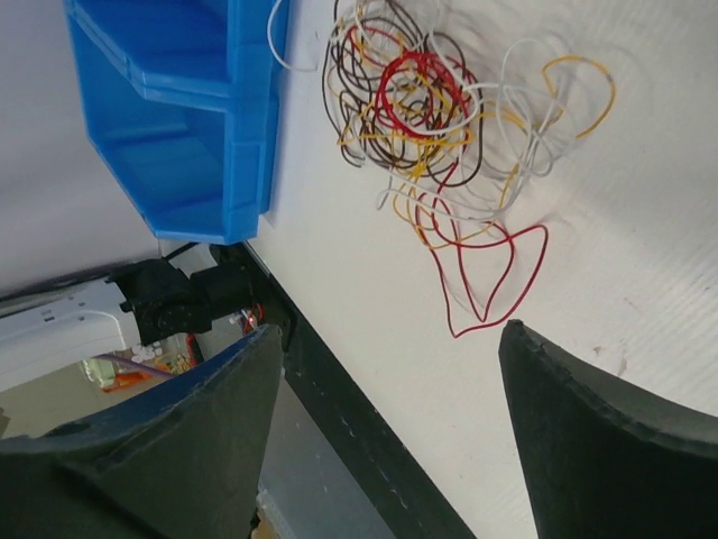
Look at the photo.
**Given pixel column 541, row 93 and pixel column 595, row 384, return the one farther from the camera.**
pixel column 541, row 93

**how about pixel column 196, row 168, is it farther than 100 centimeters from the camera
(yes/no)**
no

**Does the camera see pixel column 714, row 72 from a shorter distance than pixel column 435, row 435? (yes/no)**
yes

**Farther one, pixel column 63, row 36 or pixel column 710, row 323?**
pixel column 63, row 36

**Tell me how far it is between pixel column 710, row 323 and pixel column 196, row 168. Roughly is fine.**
~52 centimeters

